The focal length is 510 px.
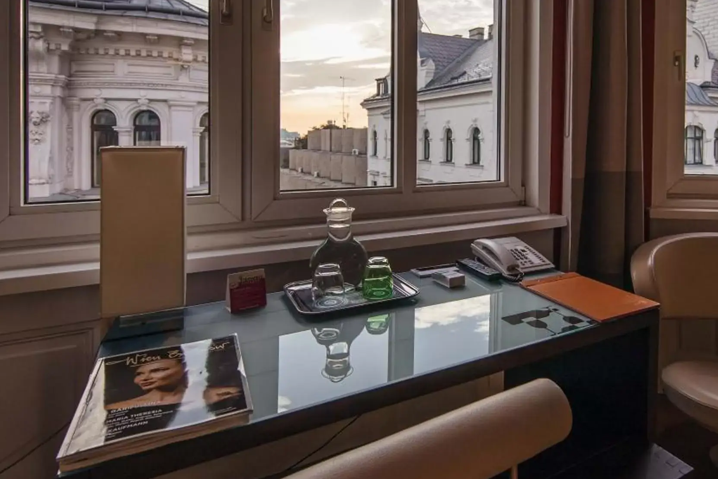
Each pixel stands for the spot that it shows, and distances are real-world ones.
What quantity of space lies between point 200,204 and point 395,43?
2.70ft

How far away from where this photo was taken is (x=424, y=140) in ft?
5.85

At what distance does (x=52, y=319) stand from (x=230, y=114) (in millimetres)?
652

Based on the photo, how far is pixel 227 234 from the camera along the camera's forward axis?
4.98 ft

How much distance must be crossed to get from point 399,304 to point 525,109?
1.08 meters

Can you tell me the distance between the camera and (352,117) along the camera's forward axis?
1.71 meters

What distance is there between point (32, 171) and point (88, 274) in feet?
1.10

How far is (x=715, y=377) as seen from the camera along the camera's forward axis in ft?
4.56

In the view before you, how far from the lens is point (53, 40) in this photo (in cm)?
141

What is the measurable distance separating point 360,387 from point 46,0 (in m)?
1.26

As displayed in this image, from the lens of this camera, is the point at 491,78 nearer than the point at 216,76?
No

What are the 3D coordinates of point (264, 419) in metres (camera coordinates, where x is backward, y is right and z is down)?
(-0.78, -0.12, 0.25)

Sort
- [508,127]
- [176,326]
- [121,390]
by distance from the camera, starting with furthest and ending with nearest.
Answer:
[508,127] → [176,326] → [121,390]

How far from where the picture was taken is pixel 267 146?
1.54 metres

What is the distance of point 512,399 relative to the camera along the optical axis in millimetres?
739

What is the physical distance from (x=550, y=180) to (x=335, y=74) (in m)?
0.90

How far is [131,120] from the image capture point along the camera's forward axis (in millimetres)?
1510

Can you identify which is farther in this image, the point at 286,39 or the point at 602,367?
the point at 286,39

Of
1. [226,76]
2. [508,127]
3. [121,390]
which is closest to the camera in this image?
[121,390]

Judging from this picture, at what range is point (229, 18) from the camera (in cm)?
146

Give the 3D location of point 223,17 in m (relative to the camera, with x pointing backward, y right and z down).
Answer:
(-1.45, -0.36, -0.62)

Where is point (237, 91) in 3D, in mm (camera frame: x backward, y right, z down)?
(-1490, -325, -426)

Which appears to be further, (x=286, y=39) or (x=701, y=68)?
(x=701, y=68)
